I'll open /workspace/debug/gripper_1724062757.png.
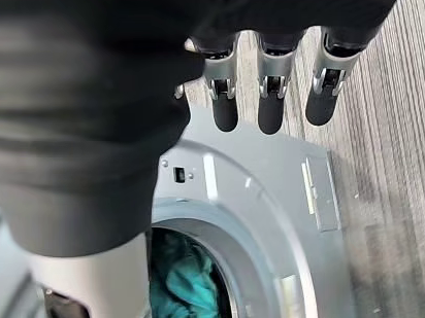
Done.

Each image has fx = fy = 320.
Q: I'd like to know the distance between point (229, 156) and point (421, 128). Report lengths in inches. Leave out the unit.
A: 16.1
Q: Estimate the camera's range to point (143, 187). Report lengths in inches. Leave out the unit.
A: 2.7
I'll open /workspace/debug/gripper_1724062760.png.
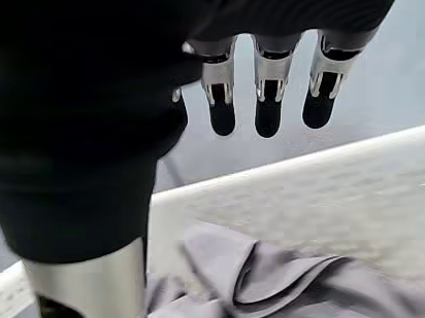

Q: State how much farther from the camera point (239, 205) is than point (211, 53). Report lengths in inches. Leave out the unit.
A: 6.3
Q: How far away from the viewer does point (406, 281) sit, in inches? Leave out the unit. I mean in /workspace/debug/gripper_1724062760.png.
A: 9.4
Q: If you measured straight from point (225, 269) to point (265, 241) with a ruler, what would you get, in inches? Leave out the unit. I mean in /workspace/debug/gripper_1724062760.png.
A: 1.9
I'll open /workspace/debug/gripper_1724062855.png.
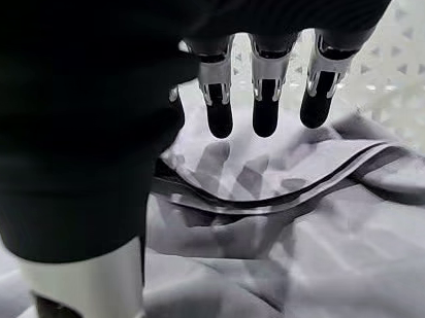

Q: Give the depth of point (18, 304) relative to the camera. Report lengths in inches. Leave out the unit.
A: 6.1
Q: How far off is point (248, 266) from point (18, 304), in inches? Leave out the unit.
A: 4.4
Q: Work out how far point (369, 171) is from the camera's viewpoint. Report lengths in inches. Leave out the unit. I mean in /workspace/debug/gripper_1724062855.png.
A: 7.2
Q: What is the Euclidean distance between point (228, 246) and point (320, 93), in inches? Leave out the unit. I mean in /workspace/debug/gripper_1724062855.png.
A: 3.5
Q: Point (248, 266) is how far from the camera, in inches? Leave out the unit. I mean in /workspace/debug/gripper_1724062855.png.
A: 6.4
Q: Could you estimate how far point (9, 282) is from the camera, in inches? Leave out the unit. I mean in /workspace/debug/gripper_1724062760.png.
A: 10.6
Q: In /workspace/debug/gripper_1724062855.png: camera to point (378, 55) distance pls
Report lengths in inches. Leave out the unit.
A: 7.7
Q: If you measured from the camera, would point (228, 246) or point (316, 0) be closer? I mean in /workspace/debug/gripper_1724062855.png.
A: point (316, 0)
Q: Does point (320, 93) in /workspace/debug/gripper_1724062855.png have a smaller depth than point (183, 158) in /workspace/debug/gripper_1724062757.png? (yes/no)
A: Yes
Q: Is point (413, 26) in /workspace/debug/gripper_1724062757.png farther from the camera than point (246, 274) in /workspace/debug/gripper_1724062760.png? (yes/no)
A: Yes
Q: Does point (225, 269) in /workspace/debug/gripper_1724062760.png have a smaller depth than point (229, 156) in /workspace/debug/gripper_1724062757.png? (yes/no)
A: Yes
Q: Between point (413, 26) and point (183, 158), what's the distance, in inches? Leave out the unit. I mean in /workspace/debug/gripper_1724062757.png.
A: 21.4
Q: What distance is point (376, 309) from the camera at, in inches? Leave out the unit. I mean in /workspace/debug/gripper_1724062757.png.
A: 23.6
